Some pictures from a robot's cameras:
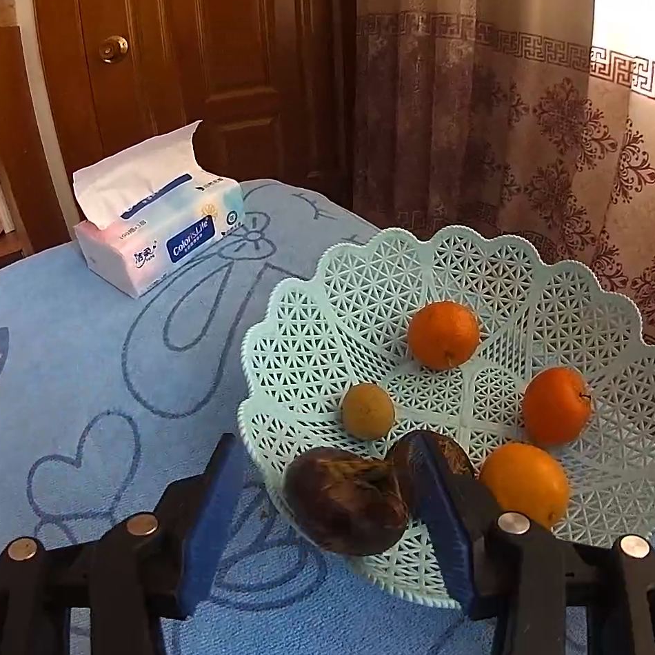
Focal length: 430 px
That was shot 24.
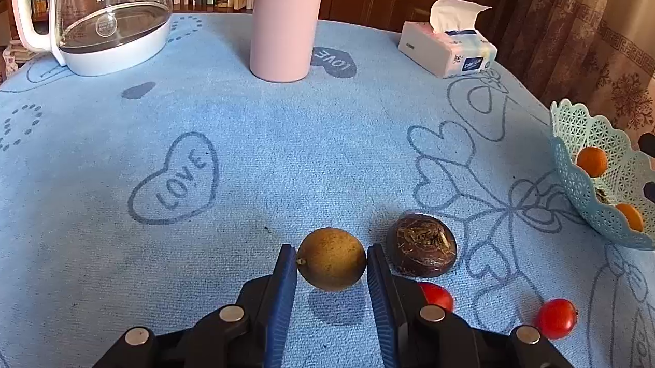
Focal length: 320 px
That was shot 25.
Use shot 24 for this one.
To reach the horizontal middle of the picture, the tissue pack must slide right.
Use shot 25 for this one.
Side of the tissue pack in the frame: right.
